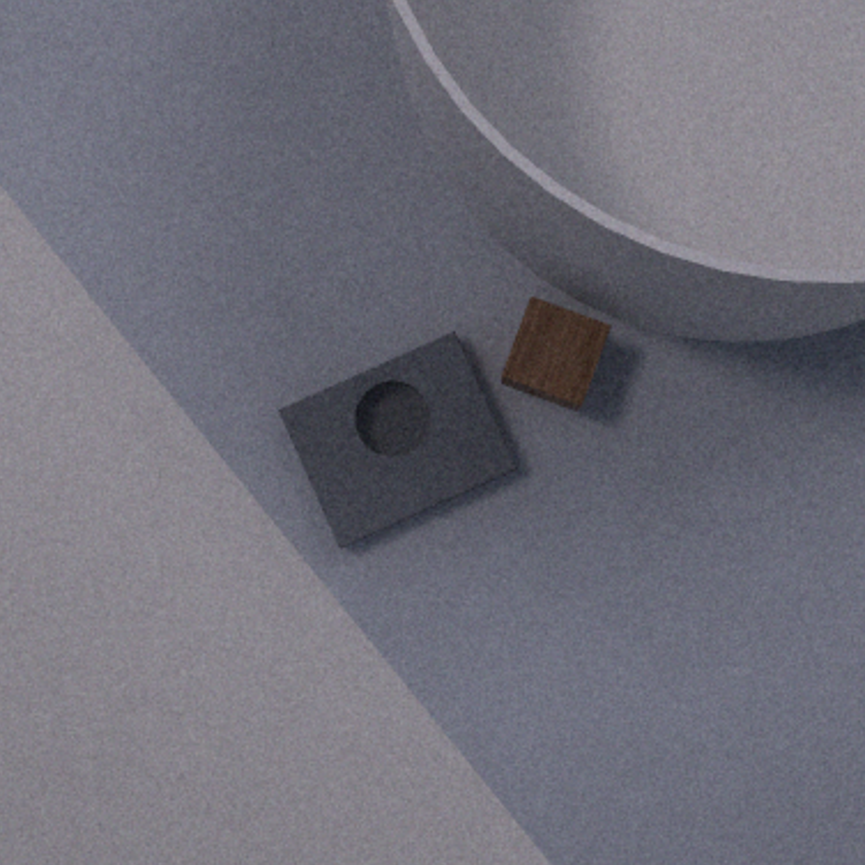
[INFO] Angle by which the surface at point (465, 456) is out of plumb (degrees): 90
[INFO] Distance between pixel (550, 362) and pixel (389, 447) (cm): 6
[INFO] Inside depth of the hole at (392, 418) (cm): 1
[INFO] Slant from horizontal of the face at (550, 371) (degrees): 0
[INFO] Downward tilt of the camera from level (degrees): 86
